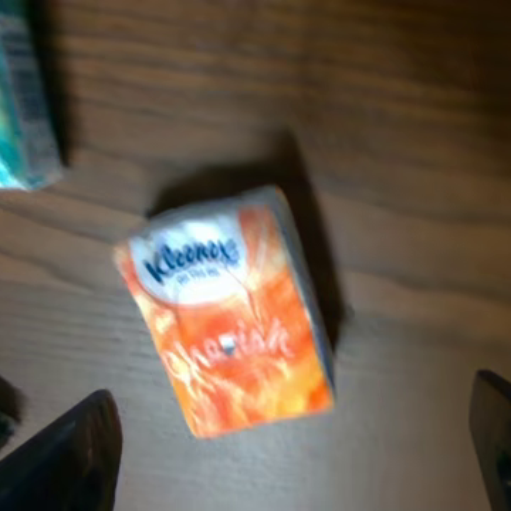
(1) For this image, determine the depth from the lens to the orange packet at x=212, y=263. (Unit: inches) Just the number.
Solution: 5.4
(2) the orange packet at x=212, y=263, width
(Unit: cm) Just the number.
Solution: 5.2
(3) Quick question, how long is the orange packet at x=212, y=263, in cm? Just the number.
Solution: 7.5
